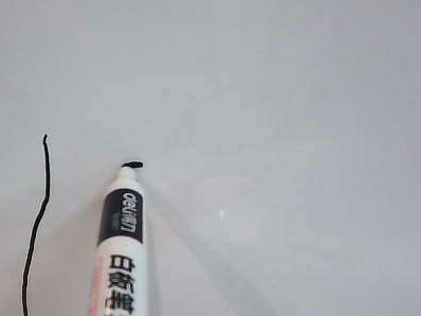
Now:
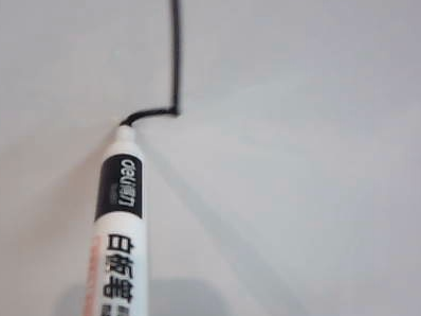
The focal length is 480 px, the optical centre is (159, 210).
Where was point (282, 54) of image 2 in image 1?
[355, 248]
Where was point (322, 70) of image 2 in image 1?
[392, 264]
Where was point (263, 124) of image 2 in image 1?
[337, 303]
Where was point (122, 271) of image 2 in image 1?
moved
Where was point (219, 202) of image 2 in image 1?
out of view
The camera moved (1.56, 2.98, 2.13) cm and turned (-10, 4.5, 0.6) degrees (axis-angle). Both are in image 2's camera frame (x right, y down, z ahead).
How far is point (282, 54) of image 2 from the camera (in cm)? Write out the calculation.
In image 1: (355, 248)
Lens distortion: small
Without the rotation = (355, 248) rotated by (10, -4.5, -0.6) degrees = (312, 162)
Parallax in y = 162 - 54 = 108 px
Pixels from centre = 162 - 210 = -48 px
Depth = (focal length · move down - pixels from centre · move ahead) / parallax = (480 · 2.98 - (-48) · 2.13) / 108 = (1430.4 - (-102.24)) / 108 = 1532.64 / 108 = 14.2 cm
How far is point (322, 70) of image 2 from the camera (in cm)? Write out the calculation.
In image 1: (392, 264)
Lens distortion: small
Without the rotation = (392, 264) rotated by (10, -4.5, -0.6) degrees = (346, 177)
Parallax in y = 177 - 70 = 107 px
Pixels from centre = 177 - 210 = -33 px
Depth = (focal length · move down - pixels from centre · move ahead) / parallax = (480 · 2.98 - (-33) · 2.13) / 107 = (1430.4 - (-70.29)) / 107 = 1500.69 / 107 = 14.0 cm
